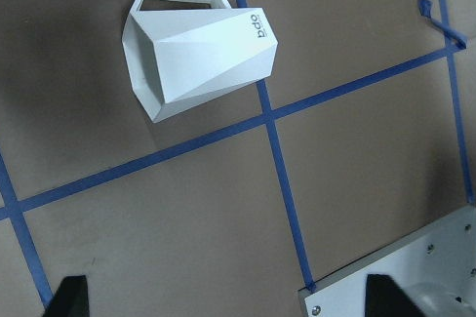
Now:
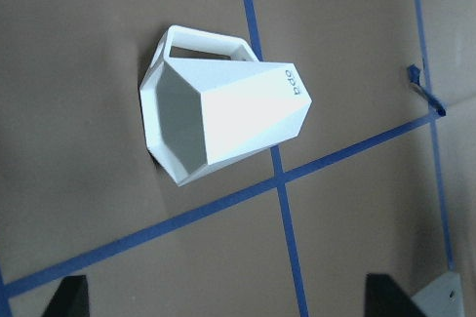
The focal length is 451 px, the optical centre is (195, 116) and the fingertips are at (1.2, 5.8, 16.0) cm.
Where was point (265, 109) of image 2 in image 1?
[224, 52]
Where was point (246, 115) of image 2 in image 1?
[203, 59]
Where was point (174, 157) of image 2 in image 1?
[154, 99]
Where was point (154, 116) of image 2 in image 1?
[136, 63]
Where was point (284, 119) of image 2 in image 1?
[248, 61]
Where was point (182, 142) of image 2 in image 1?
[155, 86]
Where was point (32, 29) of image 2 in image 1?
out of view
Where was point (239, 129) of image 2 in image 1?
[196, 71]
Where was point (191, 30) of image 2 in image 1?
out of view
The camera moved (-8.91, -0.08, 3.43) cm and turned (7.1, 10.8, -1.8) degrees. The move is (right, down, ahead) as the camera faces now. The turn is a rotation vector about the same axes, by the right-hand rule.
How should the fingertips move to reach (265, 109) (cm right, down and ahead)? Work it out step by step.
Same point in image 1: (224, 52)
Lens distortion: small
Without the rotation = (224, 52) rotated by (-7.1, -10.8, 1.8) degrees = (140, 108)
Disparity in x = 140 − 265 = -125 px
Pixels from centre = 140 − 195 = -55 px
Depth = (focal length × move right − pixels from centre × move ahead) ÷ disparity = (451 × (-8.91) − (-55) × 3.43) ÷ (-125) = (-4018.41 − (-188.65)) ÷ (-125) = -3829.76 ÷ (-125) = 30.6 cm
Right of the camera = (x − centre x) × depth ÷ focal length = (265 − 195) × 30.6 ÷ 451 = 4.7 cm
Down from the camera = (y − centre y) × depth ÷ focal length = (109 − 116) × 30.6 ÷ 451 = -0.5 cm
Offset = (right, down, depth) − fingertips = (4.7, -0.5, 30.6) − (1.2, 5.8, 16.0) = (3.5, -6.3, 14.6) cm
Between the fingers? no
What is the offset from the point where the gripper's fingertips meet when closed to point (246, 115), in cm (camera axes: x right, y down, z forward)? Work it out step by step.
Same point in image 1: (203, 59)
Lens distortion: small
Without the rotation = (203, 59) rotated by (-7.1, -10.8, 1.8) degrees = (118, 114)
Disparity in x = 118 − 246 = -128 px
Pixels from centre = 118 − 195 = -77 px
Depth = (focal length × move right − pixels from centre × move ahead) ÷ disparity = (451 × (-8.91) − (-77) × 3.43) ÷ (-128) = (-4018.41 − (-264.11)) ÷ (-128) = -3754.3 ÷ (-128) = 29.3 cm
Right of the camera = (x − centre x) × depth ÷ focal length = (246 − 195) × 29.3 ÷ 451 = 3.3 cm
Down from the camera = (y − centre y) × depth ÷ focal length = (115 − 116) × 29.3 ÷ 451 = -0.1 cm
Offset = (right, down, depth) − fingertips = (3.3, -0.1, 29.3) − (1.2, 5.8, 16.0) = (2.1, -5.9, 13.3) cm
Between the fingers? no
